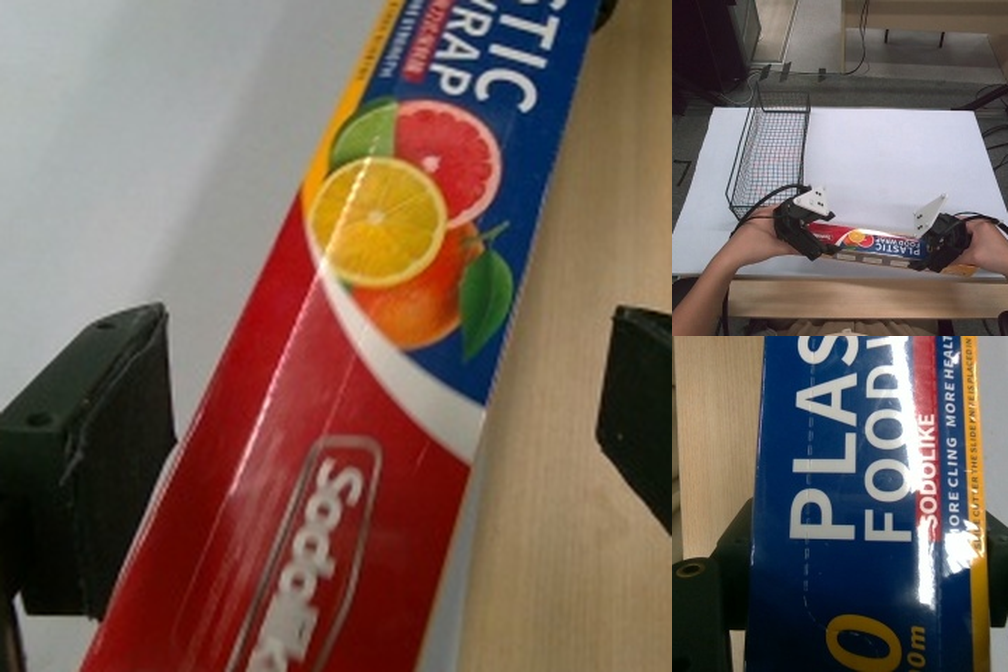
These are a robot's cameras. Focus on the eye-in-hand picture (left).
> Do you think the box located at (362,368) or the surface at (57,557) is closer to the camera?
surface at (57,557)
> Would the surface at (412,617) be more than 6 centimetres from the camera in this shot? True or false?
true
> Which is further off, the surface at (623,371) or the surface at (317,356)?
surface at (317,356)
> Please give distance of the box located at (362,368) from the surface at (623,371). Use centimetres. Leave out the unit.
4.4
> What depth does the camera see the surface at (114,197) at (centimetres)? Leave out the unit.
23.3
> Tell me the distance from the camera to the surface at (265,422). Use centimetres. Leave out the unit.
11.7
